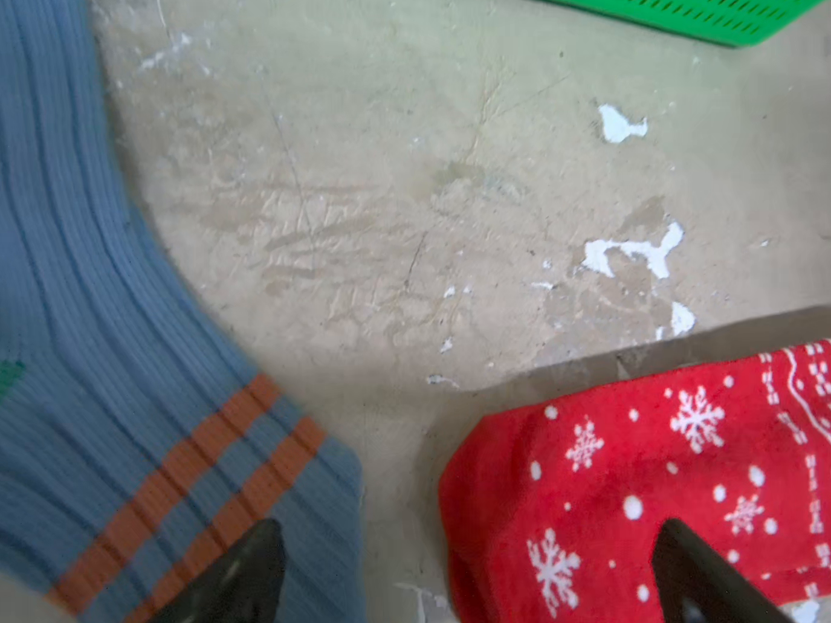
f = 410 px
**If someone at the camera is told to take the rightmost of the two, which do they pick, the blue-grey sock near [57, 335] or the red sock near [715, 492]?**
The red sock

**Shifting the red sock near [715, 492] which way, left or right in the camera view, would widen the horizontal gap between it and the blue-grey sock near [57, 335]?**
Right

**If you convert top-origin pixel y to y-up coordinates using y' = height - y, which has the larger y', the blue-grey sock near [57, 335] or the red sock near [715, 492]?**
The blue-grey sock

